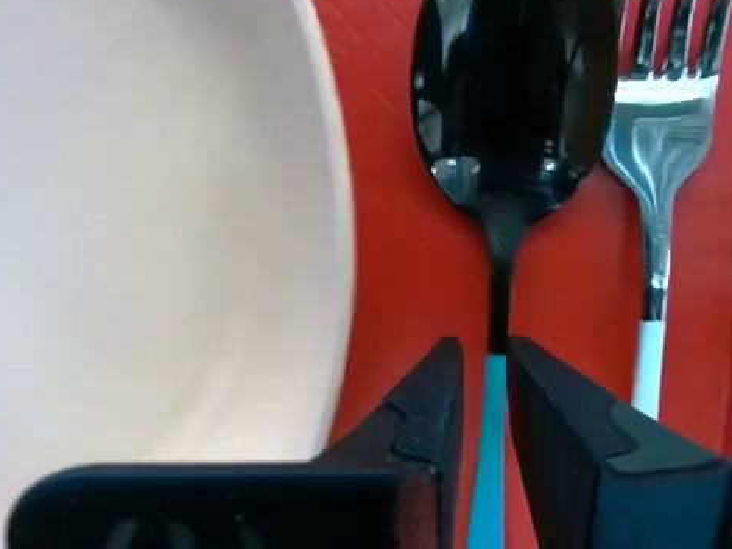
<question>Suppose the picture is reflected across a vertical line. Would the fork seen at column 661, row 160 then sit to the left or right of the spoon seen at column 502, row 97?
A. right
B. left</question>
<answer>B</answer>
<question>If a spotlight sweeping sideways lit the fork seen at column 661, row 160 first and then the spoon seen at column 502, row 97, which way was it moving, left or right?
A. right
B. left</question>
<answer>B</answer>
